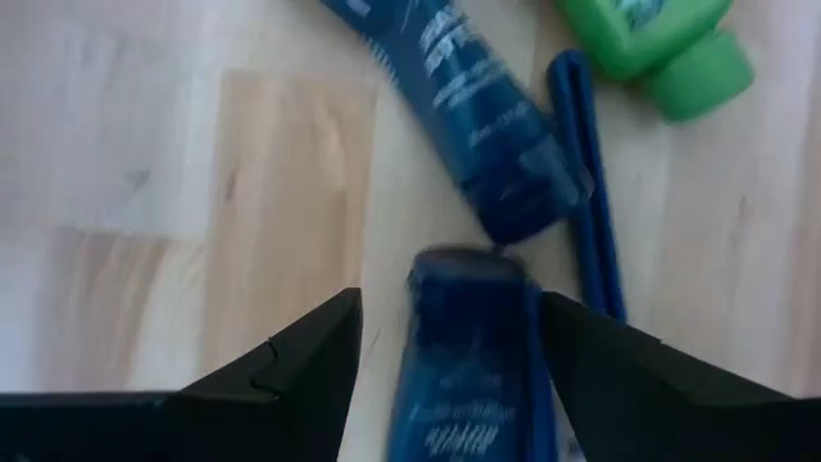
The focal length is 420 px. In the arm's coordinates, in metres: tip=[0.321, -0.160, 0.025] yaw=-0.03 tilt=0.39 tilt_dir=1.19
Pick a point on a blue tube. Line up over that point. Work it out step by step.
Blue tube: at (468, 359)
Going straight down, the gripper lands at: (452, 307)
Gap right in the picture ~ 0.001 m
Gap up in the picture ~ -0.011 m
Picture right, in the arm's axes = (cos(yaw), sin(yaw)) = (cos(-0.03), sin(-0.03)) = (1.000, -0.030)
Picture up, in the arm's axes = (-sin(yaw), cos(yaw)) = (0.030, 1.000)
Move = gap right * picture right + gap up * picture up = 0.001 * (1.000, -0.030) + (-0.011) * (0.030, 1.000) = (0.001, -0.011) m
Goal = tip + move = (0.321, -0.160) + (0.001, -0.011) = (0.322, -0.171) m
Distance to move = sqrt(0.001**2 + (-0.011)**2) = 0.011 m
Already lined up (within 0.02 m)? 0.011 < 0.02, so yes
